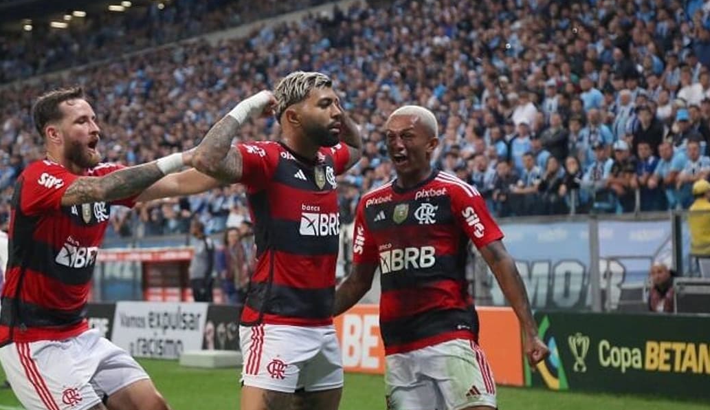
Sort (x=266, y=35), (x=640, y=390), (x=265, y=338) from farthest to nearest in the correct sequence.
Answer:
(x=266, y=35)
(x=640, y=390)
(x=265, y=338)

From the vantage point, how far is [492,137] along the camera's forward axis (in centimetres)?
1757

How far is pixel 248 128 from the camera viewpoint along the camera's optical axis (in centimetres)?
2491

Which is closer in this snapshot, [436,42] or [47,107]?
[47,107]

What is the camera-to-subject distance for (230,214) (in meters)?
20.1

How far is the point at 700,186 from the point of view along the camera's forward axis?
1210cm

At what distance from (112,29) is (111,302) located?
19979mm

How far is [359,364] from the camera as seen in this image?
14.5 metres

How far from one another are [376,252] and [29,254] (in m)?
1.66

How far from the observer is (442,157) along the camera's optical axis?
727 inches

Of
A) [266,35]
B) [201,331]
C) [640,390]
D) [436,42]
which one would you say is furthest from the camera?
[266,35]

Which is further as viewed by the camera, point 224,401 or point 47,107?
point 224,401

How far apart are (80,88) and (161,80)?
86.9 feet

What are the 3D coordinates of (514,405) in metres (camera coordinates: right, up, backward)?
(1.44, -1.81, -11.35)

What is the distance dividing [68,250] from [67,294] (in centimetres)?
21

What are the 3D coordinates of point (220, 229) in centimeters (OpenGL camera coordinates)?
(-221, -40, -2050)

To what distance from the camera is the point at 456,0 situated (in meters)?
23.8

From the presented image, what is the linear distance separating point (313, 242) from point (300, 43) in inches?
912

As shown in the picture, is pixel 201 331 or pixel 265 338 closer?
pixel 265 338

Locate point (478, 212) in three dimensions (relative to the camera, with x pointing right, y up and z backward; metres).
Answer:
(0.57, -0.04, -5.80)

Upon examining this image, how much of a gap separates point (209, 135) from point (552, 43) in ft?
49.2

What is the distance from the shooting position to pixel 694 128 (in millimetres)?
14103

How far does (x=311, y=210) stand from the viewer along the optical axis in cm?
551
